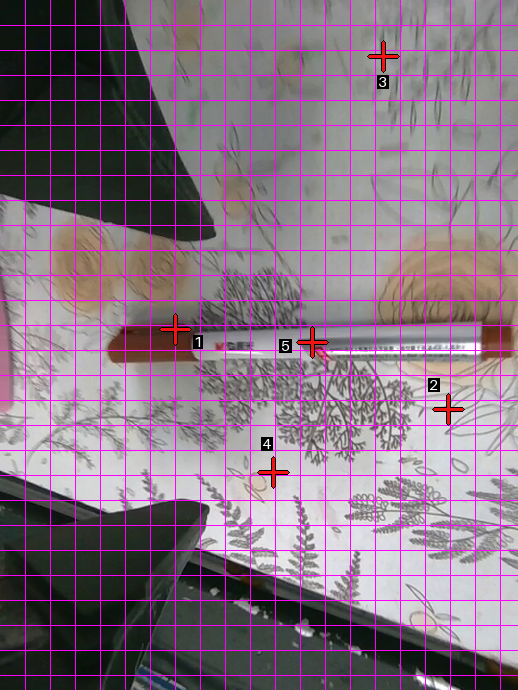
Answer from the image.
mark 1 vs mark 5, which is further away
mark 1

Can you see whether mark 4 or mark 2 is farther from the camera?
mark 4

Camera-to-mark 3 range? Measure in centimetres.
13.5

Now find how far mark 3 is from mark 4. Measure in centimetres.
13.5

